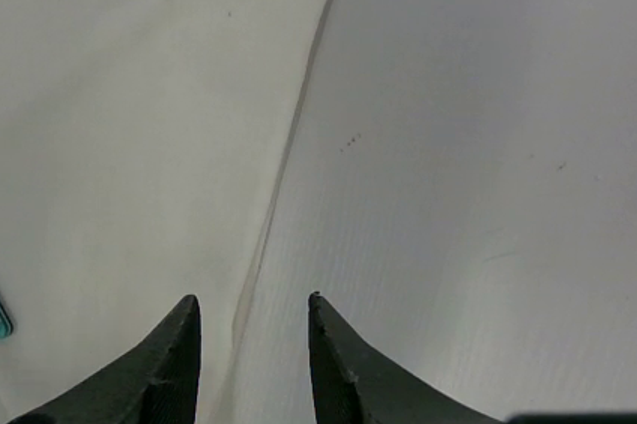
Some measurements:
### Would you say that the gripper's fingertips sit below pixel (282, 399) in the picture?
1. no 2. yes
1. no

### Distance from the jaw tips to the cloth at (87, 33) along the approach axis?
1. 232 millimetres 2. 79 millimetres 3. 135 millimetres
1. 232 millimetres

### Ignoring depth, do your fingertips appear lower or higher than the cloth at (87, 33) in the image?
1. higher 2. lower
2. lower

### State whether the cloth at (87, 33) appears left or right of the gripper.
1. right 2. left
2. left

